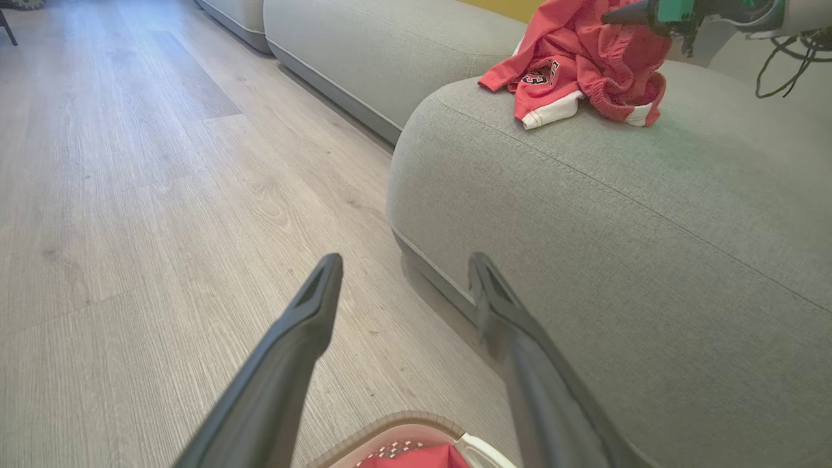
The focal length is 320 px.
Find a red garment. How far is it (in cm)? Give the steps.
Pixel: (582, 57)
Edges: (498, 64), (661, 64)
Apparent span = 661 - 498 = 163 px
Actual span: about 17.6 cm
Distance = focal length * actual span / apparent span = 320 * 17.6 / 163 = 34.6 cm
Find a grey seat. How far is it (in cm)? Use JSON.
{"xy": [651, 229], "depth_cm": 27.1}
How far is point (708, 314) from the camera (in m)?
0.249
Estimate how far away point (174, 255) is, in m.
0.575
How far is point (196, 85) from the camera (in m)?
1.154
